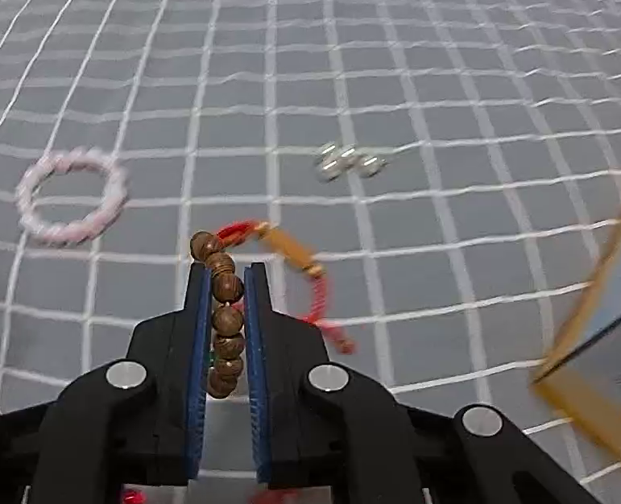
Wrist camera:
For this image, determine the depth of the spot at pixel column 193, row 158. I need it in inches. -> 11.5 in.
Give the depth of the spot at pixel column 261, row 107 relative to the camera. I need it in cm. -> 32.0 cm.
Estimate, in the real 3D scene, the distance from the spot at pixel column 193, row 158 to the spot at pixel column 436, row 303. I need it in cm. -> 16.6 cm.
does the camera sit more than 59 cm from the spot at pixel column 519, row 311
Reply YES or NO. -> NO.
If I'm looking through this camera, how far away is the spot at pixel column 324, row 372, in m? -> 0.082 m.
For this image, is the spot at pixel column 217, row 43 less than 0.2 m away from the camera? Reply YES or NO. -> NO.
